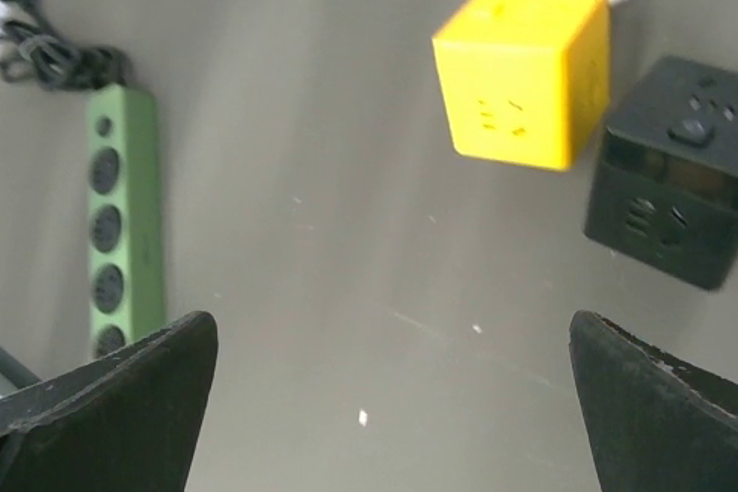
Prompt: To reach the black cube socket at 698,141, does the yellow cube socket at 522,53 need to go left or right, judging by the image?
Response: right

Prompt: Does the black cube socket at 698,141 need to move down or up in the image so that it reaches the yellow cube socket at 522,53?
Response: up

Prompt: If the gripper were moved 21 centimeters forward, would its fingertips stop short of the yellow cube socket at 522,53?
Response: no

